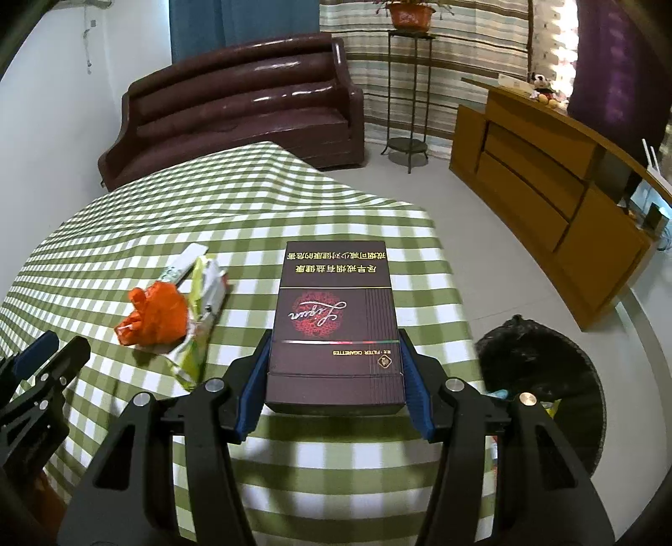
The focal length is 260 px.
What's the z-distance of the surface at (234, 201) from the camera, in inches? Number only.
12.0
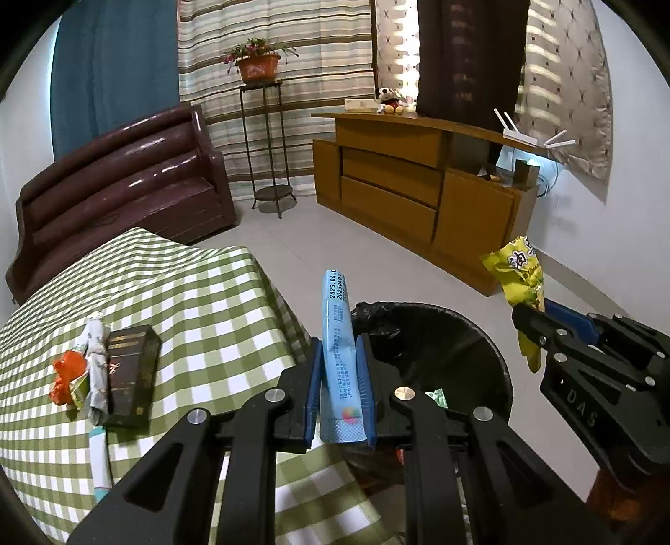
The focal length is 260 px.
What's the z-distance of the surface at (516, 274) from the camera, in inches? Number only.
5.5
